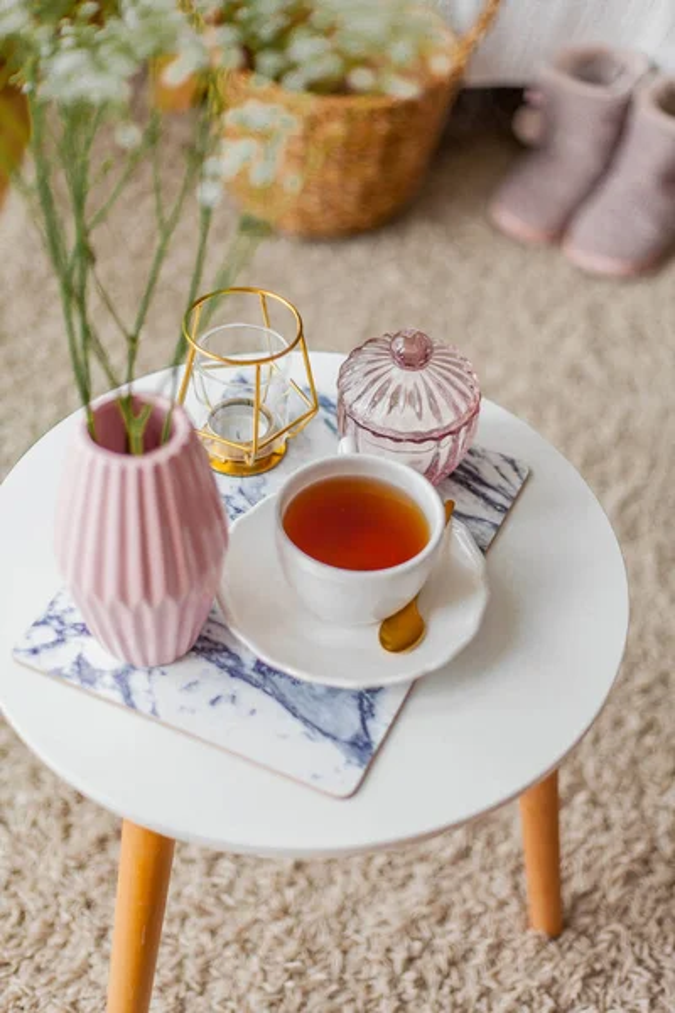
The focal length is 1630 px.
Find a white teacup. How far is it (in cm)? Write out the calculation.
Pixel: (348, 583)
Edges: (338, 625), (385, 458)
Span in pixels = √((385 - 338)² + (625 - 458)²) = 173 px
Real span ≈ 9.3 cm
Distance = focal length × real span / span in pixels = 1630 × 9.3 / 173 = 87.6 cm
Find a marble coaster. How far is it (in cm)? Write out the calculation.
Pixel: (247, 682)
Edges: (140, 713), (525, 475)
Span in pixels = √((525 - 140)² + (713 - 475)²) = 453 px
Real span ≈ 24.6 cm
Distance = focal length × real span / span in pixels = 1630 × 24.6 / 453 = 88.5 cm
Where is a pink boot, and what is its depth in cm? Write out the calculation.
Pixel: (567, 140)
Edges: (518, 238), (615, 49)
Span in pixels = √((615 - 518)² + (238 - 49)²) = 212 px
Real span ≈ 22.4 cm
Distance = focal length × real span / span in pixels = 1630 × 22.4 / 212 = 172.2 cm
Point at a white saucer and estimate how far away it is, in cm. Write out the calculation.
Pixel: (340, 645)
Edges: (218, 598), (478, 625)
Span in pixels = √((478 - 218)² + (625 - 598)²) = 261 px
Real span ≈ 14.7 cm
Distance = focal length × real span / span in pixels = 1630 × 14.7 / 261 = 91.8 cm
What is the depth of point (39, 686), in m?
0.892
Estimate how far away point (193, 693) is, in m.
0.888
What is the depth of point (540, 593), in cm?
95.9
